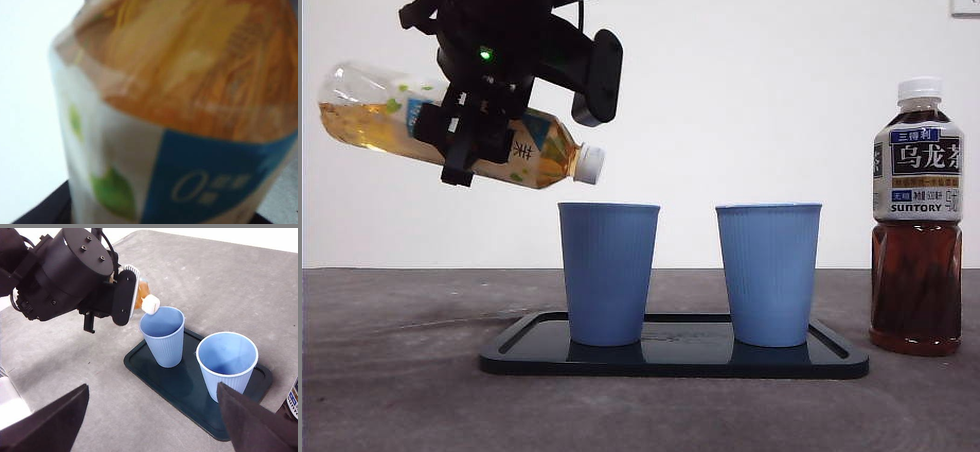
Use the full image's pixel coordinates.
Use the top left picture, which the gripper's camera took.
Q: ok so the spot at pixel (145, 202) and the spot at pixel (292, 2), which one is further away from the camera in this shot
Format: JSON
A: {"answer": "spot at pixel (292, 2)"}
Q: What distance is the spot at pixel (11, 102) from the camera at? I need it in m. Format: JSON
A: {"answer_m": 0.610}
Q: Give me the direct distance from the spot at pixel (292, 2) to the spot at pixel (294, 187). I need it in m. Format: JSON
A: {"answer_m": 0.184}
